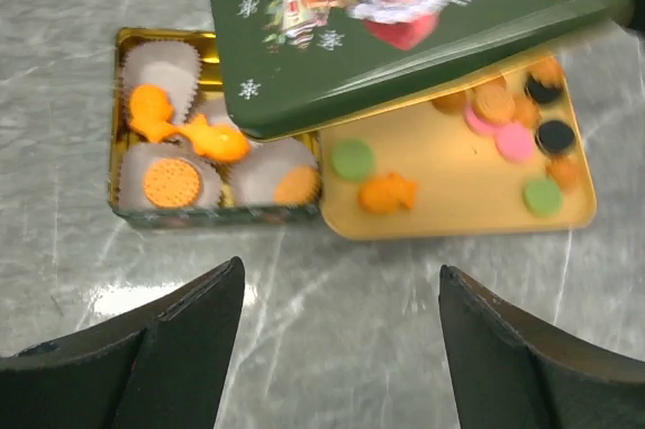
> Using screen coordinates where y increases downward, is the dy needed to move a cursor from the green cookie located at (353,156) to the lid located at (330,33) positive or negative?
negative
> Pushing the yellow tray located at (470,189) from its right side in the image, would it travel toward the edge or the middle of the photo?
the middle
